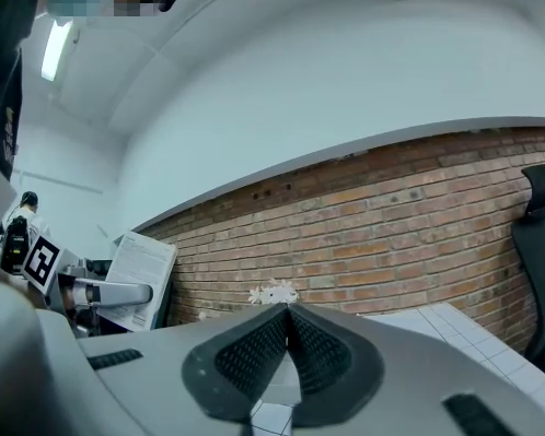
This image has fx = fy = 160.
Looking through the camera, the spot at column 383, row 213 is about 58.6 cm away.
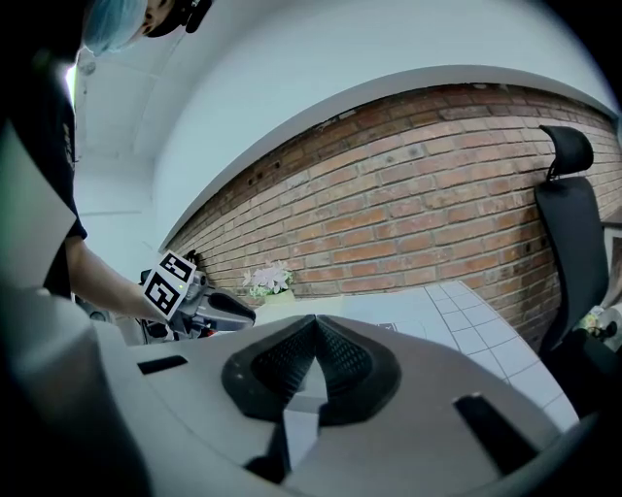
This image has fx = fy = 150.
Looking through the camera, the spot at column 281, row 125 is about 44.8 cm away.
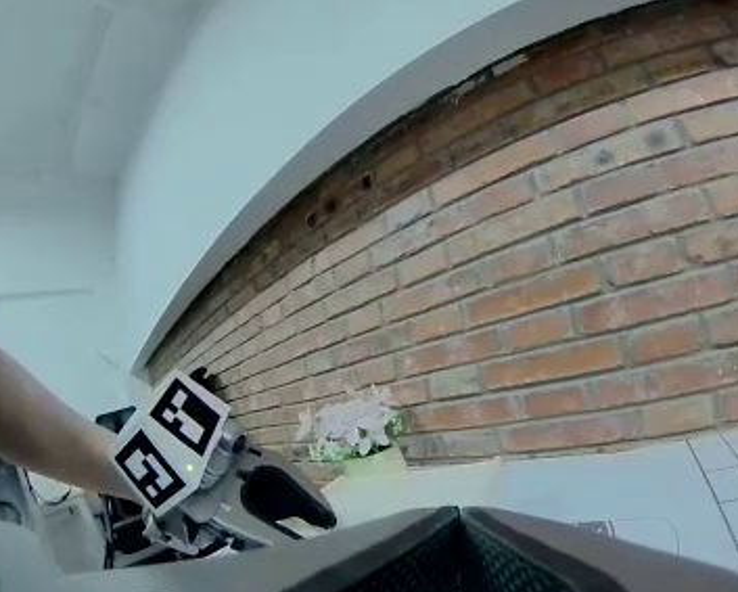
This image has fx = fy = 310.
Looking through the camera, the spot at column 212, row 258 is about 104.3 cm away.
